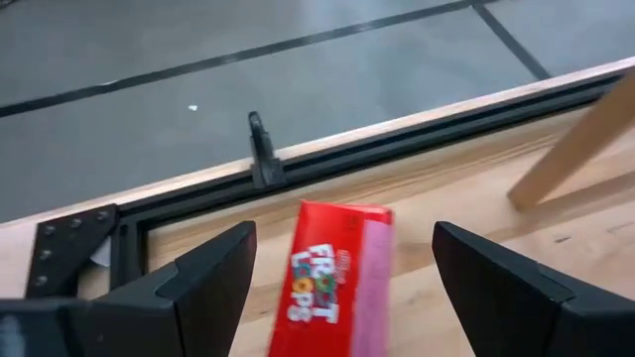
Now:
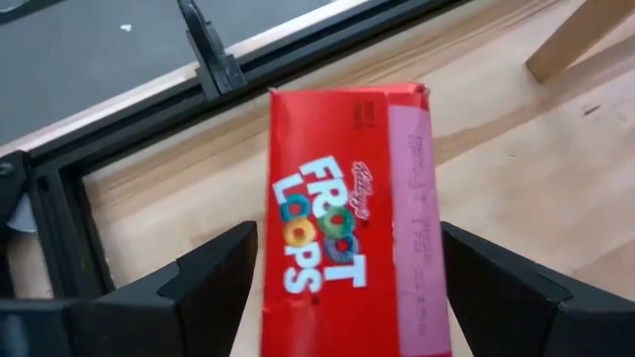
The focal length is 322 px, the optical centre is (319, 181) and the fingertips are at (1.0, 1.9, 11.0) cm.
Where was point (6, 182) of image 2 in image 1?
[100, 225]
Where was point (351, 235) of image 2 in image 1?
[332, 292]
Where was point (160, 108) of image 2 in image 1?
[217, 189]
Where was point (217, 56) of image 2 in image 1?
[268, 157]
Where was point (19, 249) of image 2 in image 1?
[90, 278]
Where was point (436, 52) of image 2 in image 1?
[432, 176]
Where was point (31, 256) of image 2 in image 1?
[98, 285]
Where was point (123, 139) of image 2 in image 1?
[185, 207]
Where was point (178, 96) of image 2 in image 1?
[232, 182]
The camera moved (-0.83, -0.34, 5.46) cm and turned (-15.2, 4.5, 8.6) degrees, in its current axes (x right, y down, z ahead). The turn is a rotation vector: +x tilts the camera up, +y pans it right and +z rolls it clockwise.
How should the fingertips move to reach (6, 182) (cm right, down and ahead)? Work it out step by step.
Match in image 1: (100, 225)
Lens distortion: small
Without the rotation = (100, 225) rotated by (15.2, -4.5, -8.6) degrees = (68, 175)
Parallax in x = 68 - 6 = 62 px
Pixels from centre = 68 - 319 = -251 px
Depth = (focal length · move right - pixels from centre · move ahead) / parallax = (322 · (-0.83) - (-251) · 5.46) / 62 = (-267.26 - (-1370.46)) / 62 = 1103.2 / 62 = 17.8 cm
Right of the camera ≈ -17.5 cm
Down from the camera ≈ 0.1 cm
Offset = (right, down, depth) - fingertips = (-17.5, 0.1, 17.8) - (1.0, 1.9, 11.0) = (-18.5, -1.8, 6.8) cm
If I closed now, would that point be between the fingertips? no
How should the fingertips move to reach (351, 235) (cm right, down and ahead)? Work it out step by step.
Match in image 1: (332, 292)
Lens distortion: small
Without the rotation = (332, 292) rotated by (15.2, -4.5, -8.6) degrees = (316, 202)
Parallax in x = 316 - 351 = -35 px
Pixels from centre = 316 - 319 = -3 px
Depth = (focal length · move right - pixels from centre · move ahead) / parallax = (322 · (-0.83) - (-3) · 5.46) / (-35) = (-267.26 - (-16.38)) / (-35) = -250.88 / (-35) = 7.2 cm
Right of the camera = (x - centre x) · depth / focal length = (351 - 319) · 7.2 / 322 = 0.7 cm
Down from the camera = (y - centre y) · depth / focal length = (235 - 181) · 7.2 / 322 = 1.2 cm
Offset = (right, down, depth) - fingertips = (0.7, 1.2, 7.2) - (1.0, 1.9, 11.0) = (-0.3, -0.7, -3.8) cm
If I closed now, would that point be between the fingertips? no
